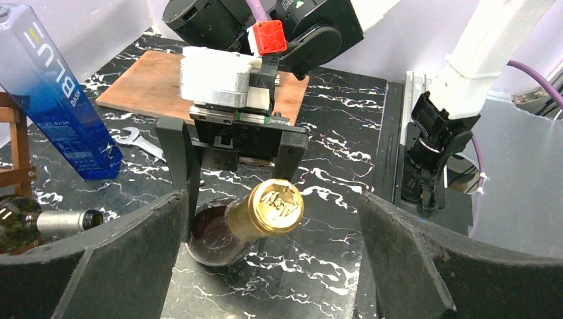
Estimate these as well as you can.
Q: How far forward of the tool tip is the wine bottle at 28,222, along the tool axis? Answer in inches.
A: About 3.5 inches.
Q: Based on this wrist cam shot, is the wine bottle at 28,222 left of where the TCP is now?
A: Yep.
